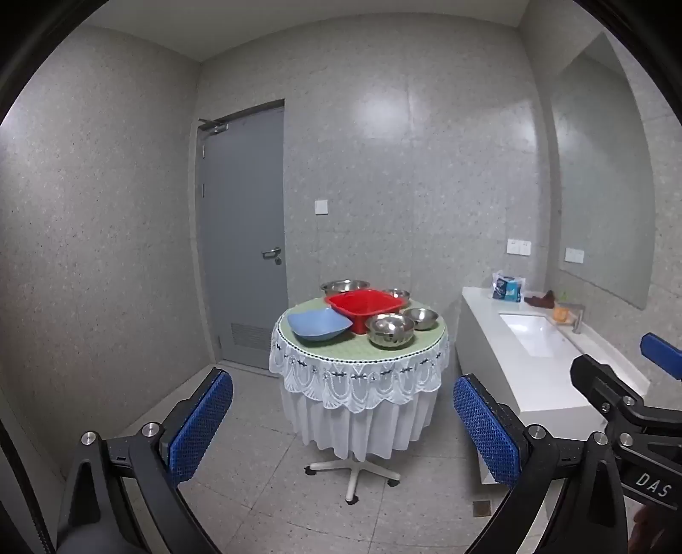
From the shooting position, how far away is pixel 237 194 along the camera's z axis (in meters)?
1.910

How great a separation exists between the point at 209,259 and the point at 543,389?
243.2 cm

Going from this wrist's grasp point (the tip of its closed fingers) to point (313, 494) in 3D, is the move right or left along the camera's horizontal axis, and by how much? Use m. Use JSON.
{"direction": "left", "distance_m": 0.149}

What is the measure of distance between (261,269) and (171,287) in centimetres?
80.1

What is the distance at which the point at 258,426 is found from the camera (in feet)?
5.062

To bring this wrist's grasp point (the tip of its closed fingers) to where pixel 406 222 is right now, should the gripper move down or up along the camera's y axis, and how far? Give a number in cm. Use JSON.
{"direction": "up", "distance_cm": 50.3}

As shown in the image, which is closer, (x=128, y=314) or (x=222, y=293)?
(x=128, y=314)

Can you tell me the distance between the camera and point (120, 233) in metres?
1.357

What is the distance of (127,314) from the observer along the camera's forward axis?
4.839 ft

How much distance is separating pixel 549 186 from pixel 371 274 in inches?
55.05

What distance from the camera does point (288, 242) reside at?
73.63 inches

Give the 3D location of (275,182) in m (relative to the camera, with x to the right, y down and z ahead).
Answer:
(-0.493, -0.830, 1.796)

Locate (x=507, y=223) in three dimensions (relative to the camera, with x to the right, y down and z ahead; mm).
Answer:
(1051, -466, 1441)

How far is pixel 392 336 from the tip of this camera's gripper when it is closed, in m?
0.675

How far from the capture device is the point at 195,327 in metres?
2.178

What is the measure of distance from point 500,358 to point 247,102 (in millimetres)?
2370

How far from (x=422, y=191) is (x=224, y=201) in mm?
1531

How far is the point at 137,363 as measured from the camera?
154.9cm

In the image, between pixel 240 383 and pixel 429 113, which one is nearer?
pixel 429 113

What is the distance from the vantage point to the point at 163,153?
1.565m

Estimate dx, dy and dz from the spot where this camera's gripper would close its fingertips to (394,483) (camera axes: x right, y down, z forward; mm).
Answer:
(262, 915, 982)

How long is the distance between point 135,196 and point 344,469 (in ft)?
7.391

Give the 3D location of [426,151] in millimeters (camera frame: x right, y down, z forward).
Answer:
(524, -919, 1466)

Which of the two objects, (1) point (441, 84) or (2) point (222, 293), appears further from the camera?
(2) point (222, 293)

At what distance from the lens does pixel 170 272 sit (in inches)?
73.42
